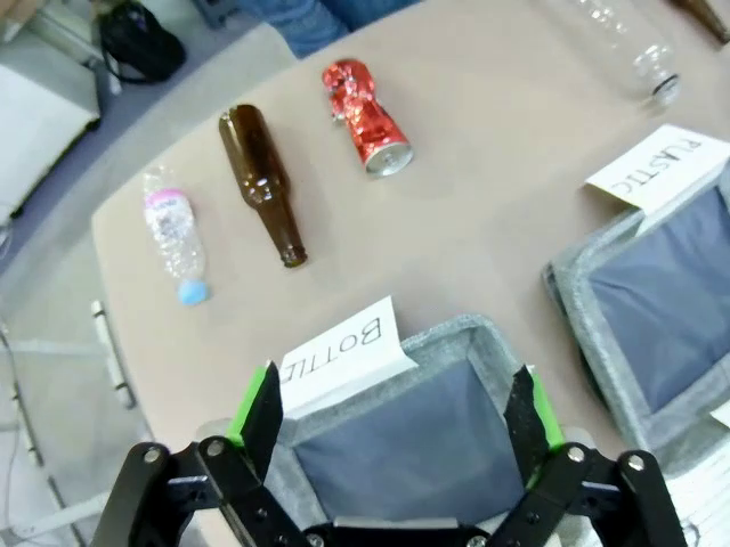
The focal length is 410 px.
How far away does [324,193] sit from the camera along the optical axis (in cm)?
44.1

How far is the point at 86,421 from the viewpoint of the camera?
1592 mm

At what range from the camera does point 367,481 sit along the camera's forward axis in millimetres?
394

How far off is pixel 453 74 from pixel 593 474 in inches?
17.29

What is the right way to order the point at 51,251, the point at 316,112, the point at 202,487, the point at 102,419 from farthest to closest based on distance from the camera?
the point at 51,251 > the point at 102,419 > the point at 316,112 > the point at 202,487

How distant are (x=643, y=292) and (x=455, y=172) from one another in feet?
0.754

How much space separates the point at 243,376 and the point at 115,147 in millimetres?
1937

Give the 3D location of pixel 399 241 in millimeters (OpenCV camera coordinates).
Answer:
(35, -39, 416)

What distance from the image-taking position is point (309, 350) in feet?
1.292

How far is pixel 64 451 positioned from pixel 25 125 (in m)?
1.702

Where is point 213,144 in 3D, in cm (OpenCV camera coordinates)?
(-19.3, -17.3, 48.4)

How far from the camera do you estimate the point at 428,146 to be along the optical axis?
42.0 cm

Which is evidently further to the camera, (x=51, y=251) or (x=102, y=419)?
(x=51, y=251)

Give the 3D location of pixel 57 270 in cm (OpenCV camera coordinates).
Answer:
(-164.0, -4.8, 177.4)

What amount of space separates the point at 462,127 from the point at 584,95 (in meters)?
0.150

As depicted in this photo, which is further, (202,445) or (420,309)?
(420,309)

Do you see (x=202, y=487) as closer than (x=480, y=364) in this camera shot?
Yes

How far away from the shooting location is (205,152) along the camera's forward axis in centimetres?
48.6

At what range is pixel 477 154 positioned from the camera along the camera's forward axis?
1.334 feet

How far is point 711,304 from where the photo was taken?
0.325 metres

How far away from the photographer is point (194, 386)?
456 millimetres

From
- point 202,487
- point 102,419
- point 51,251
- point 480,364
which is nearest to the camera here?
point 202,487

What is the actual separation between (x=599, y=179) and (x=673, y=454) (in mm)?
269
